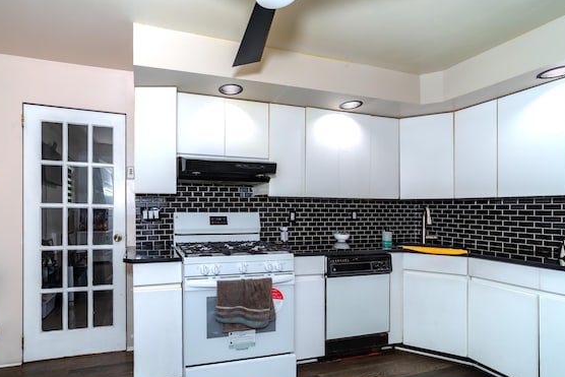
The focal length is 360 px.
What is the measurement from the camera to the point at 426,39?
8.03 ft

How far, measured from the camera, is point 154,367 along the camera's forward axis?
8.03 feet

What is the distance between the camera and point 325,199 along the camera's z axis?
3544 mm

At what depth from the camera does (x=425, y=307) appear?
306cm

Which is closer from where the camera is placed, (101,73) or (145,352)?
(145,352)

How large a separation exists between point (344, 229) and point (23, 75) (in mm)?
3082

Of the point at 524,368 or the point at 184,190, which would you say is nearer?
the point at 524,368

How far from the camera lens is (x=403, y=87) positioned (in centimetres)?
306

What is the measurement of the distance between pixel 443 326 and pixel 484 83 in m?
1.94

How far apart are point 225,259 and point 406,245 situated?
1783 millimetres

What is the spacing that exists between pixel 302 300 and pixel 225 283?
2.31ft

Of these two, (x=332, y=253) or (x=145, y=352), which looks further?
(x=332, y=253)

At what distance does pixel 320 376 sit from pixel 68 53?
312 cm

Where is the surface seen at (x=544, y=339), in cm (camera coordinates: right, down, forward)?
(168, 97, 234)

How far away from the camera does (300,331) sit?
283 centimetres

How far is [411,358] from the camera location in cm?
300

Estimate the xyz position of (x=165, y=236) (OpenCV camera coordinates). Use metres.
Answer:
(-1.00, 0.41, 3.06)

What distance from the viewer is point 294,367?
2633 mm

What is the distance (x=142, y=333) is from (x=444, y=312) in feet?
7.64

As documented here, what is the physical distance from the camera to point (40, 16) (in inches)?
85.7

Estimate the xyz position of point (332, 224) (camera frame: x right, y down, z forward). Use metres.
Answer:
(0.50, 0.35, 3.55)
